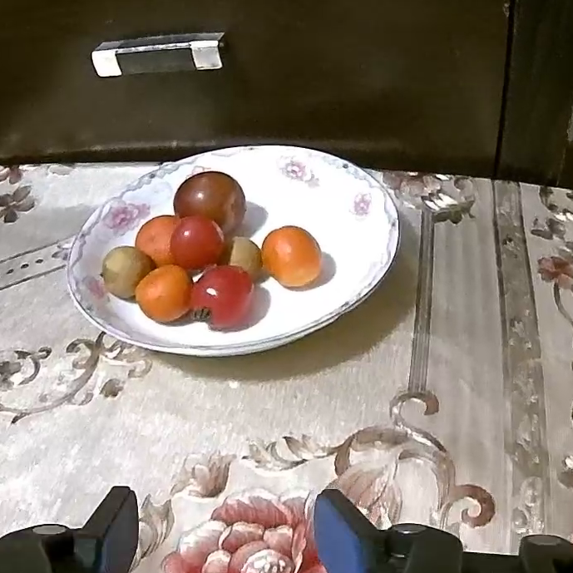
Q1. Looking at the dark tomato at pixel (222, 294), how wide is it? (in cm) A rough figure will do.
A1. ~3 centimeters.

Q2. Is the dark tomato at pixel (222, 294) nearer to the camera than the plate, or the other way round?
A2. The dark tomato.

Q3. I'd like the distance from the camera to the metal handle at pixel (171, 50). (in cm) A rough figure will do.
A3. ~36 centimeters.

